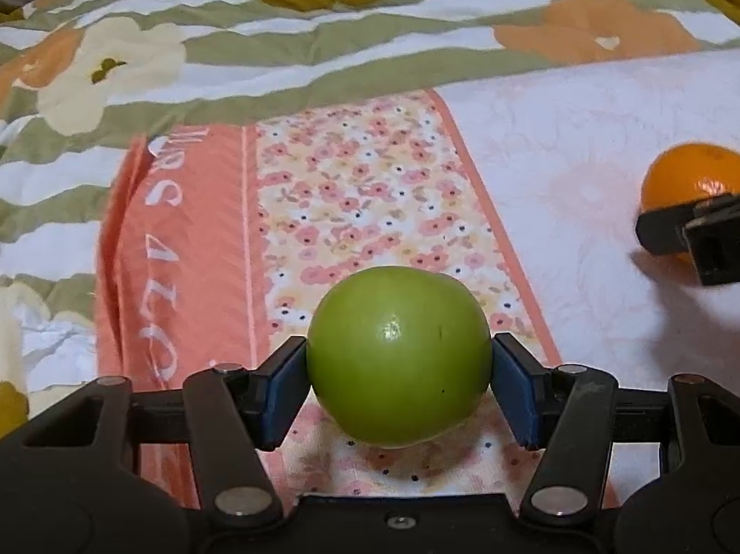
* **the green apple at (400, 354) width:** 0.048 meters
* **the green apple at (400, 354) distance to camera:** 0.126 meters
